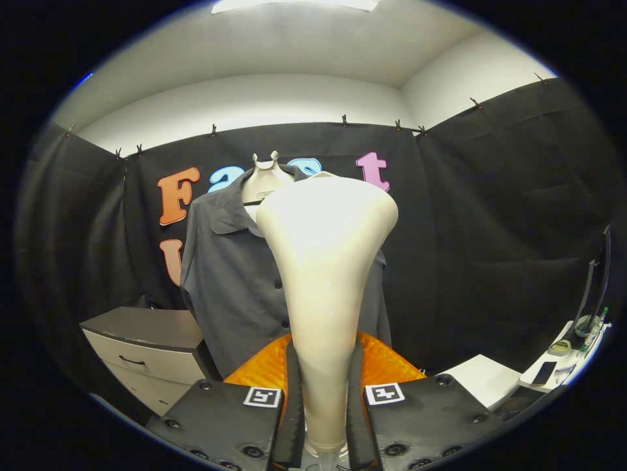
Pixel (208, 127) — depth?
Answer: ~1.102 metres
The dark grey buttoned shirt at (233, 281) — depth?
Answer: ~0.421 metres
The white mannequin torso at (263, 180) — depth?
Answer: ~0.485 metres
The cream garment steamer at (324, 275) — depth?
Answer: ~0.115 metres
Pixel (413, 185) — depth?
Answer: ~1.179 metres
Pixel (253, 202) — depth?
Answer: ~0.466 metres
